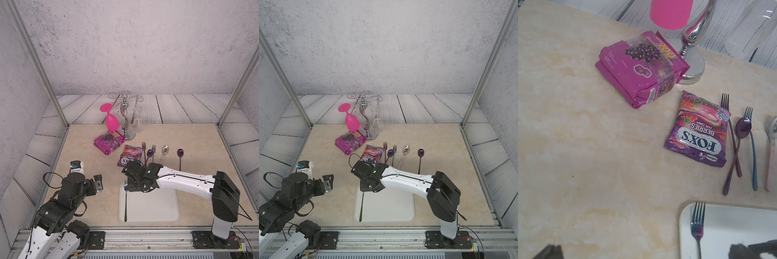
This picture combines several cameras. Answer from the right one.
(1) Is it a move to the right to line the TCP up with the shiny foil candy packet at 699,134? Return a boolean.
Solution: True
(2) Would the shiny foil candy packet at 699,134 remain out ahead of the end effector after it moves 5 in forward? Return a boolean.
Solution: True
